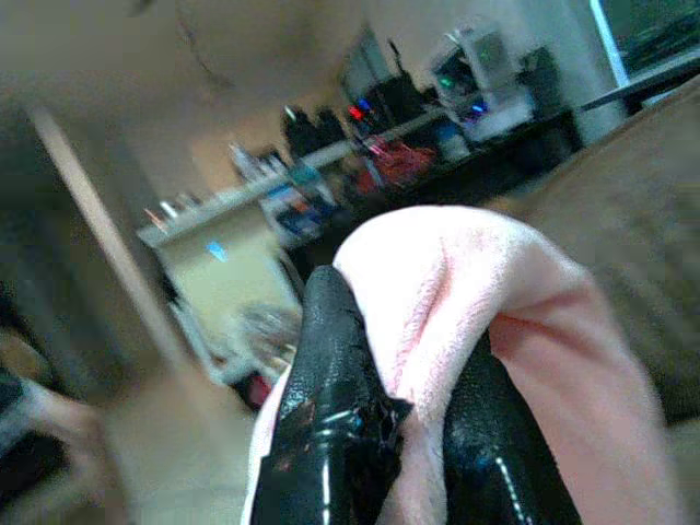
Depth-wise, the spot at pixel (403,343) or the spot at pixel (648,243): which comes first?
the spot at pixel (403,343)

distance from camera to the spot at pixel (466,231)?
85 mm

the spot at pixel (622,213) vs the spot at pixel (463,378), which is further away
the spot at pixel (622,213)

